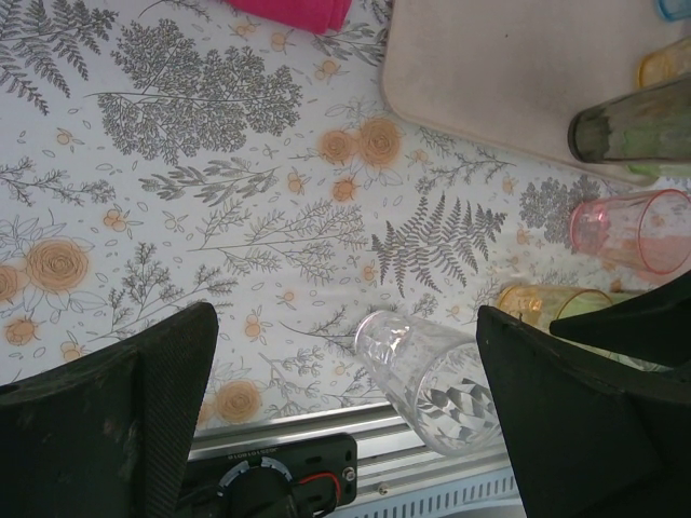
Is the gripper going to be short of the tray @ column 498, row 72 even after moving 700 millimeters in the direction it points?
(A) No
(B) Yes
A

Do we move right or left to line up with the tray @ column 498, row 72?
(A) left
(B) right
B

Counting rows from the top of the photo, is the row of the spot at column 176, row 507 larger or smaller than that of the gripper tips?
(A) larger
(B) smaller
A

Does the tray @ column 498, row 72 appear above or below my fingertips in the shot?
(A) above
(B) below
A

